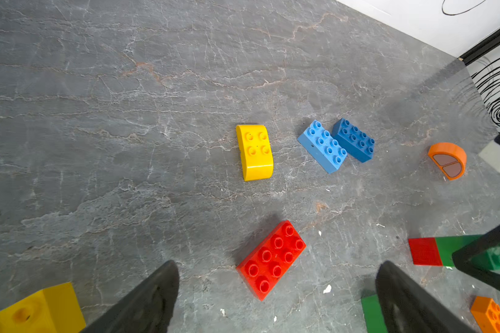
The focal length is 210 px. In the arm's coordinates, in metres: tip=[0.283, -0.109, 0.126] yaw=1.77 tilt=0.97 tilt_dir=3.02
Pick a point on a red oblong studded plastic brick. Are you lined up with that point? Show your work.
Red oblong studded plastic brick: pixel (261, 269)
Going straight down, the gripper lands at: (226, 260)
Gap right in the image ≈ 0.028 m
Gap up in the image ≈ -0.007 m
Image right, in the arm's axes = (cos(yaw), sin(yaw)) = (cos(1.77), sin(1.77)) = (-0.198, 0.980)
Image up, in the arm's axes = (-sin(yaw), cos(yaw)) = (-0.980, -0.198)
Move = gap right × image right + gap up × image up = 0.028 × (-0.198, 0.980) + (-0.007) × (-0.980, -0.198) = (0.001, 0.029) m
New position = tip + move = (0.283, -0.109) + (0.001, 0.029) = (0.284, -0.080) m
Distance to move = √(0.001² + 0.029²) = 0.029 m
Lined up (within 0.02 m)? 0.029 ≥ 0.02, so no
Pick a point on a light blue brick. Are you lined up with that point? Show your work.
Light blue brick: pixel (316, 140)
Going straight down, the gripper lands at: (226, 260)
Gap right in the image ≈ 0.099 m
Gap up in the image ≈ 0.130 m
Image right, in the arm's axes = (cos(yaw), sin(yaw)) = (cos(1.77), sin(1.77)) = (-0.198, 0.980)
Image up, in the arm's axes = (-sin(yaw), cos(yaw)) = (-0.980, -0.198)
Move = gap right × image right + gap up × image up = 0.099 × (-0.198, 0.980) + 0.130 × (-0.980, -0.198) = (-0.147, 0.071) m
New position = tip + move = (0.283, -0.109) + (-0.147, 0.071) = (0.136, -0.038) m
Distance to move = √((-0.147)² + 0.071²) = 0.163 m
Lined up (within 0.02 m)? 0.163 ≥ 0.02, so no
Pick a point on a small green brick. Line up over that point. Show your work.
Small green brick: pixel (370, 303)
Going straight down, the gripper lands at: (226, 260)
Gap right in the image ≈ 0.158 m
Gap up in the image ≈ -0.041 m
Image right, in the arm's axes = (cos(yaw), sin(yaw)) = (cos(1.77), sin(1.77)) = (-0.198, 0.980)
Image up, in the arm's axes = (-sin(yaw), cos(yaw)) = (-0.980, -0.198)
Move = gap right × image right + gap up × image up = 0.158 × (-0.198, 0.980) + (-0.041) × (-0.980, -0.198) = (0.009, 0.163) m
New position = tip + move = (0.283, -0.109) + (0.009, 0.163) = (0.292, 0.054) m
Distance to move = √(0.009² + 0.163²) = 0.163 m
Already lined up (within 0.02 m)? 0.163 ≥ 0.02, so no
